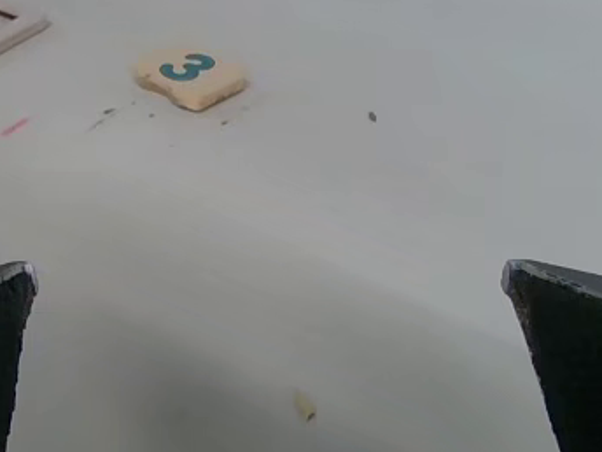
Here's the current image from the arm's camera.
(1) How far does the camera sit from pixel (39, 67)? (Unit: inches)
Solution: About 9.5in.
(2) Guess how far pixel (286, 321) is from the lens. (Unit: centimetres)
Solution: Roughly 16.5cm from the viewpoint.
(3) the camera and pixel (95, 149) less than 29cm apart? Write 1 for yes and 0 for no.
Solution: 1
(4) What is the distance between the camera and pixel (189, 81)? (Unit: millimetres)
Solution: 236mm from the camera.
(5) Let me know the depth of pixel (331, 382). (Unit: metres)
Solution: It's 0.153m away.
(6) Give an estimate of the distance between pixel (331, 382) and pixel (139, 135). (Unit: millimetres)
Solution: Somewhere around 106mm.
